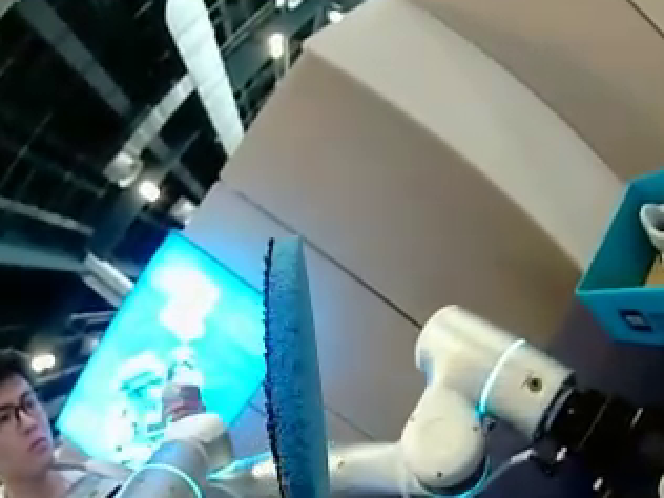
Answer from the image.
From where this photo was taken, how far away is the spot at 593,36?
178.9 centimetres
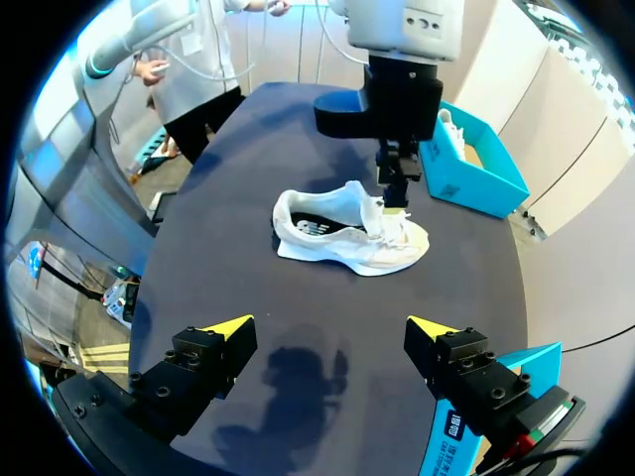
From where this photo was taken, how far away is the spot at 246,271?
35.9 centimetres
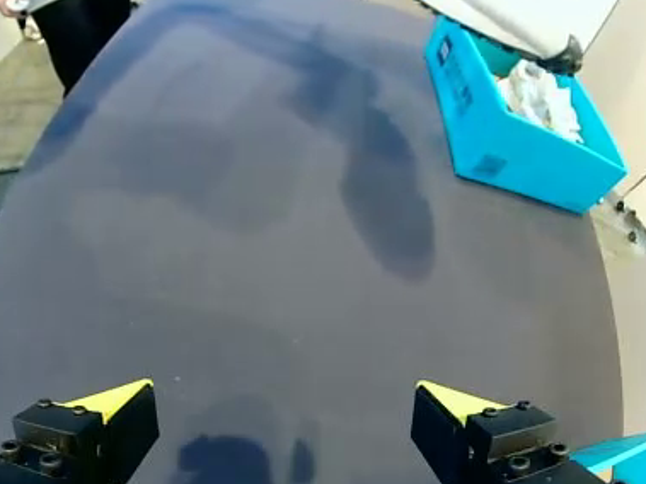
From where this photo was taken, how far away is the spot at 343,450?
31.2 centimetres
